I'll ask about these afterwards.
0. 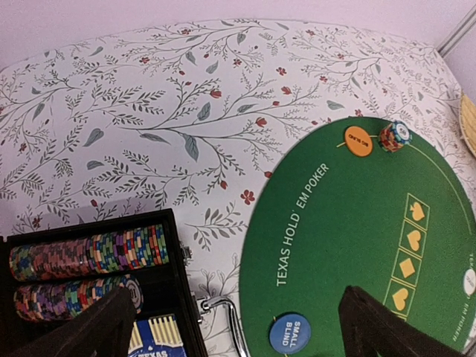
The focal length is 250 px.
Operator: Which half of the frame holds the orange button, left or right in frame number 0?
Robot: right
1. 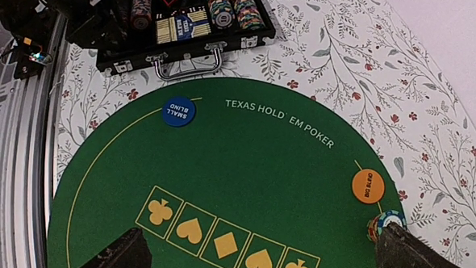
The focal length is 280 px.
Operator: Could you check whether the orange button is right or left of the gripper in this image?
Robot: right
